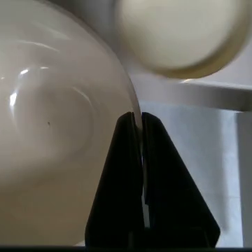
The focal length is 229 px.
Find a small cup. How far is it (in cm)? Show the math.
Location: (182, 35)
Edge pixels: (120, 39), (248, 39)
Apparent size = 248 - 120 = 128 px
Actual size: about 16.0 cm
Distance from the camera = focal length * actual size / apparent size = 229 * 16.0 / 128 = 28.6 cm
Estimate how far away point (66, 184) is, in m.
0.178
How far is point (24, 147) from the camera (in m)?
0.189
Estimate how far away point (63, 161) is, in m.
0.186
